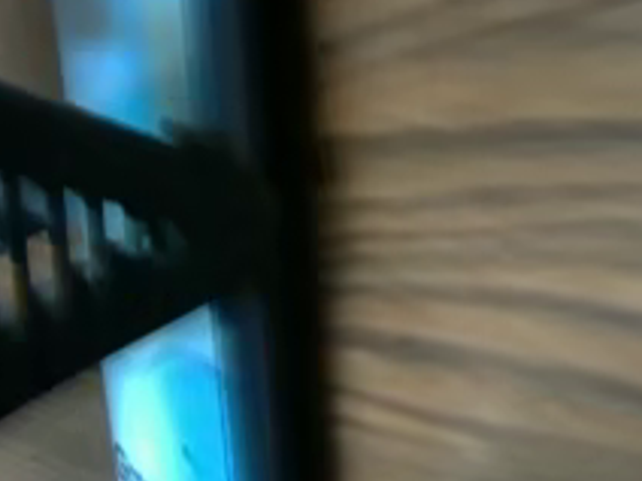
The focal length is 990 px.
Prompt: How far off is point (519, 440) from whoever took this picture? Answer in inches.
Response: 5.2

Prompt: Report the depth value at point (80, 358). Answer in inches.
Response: 5.0

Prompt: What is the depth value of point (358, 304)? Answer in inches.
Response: 6.2

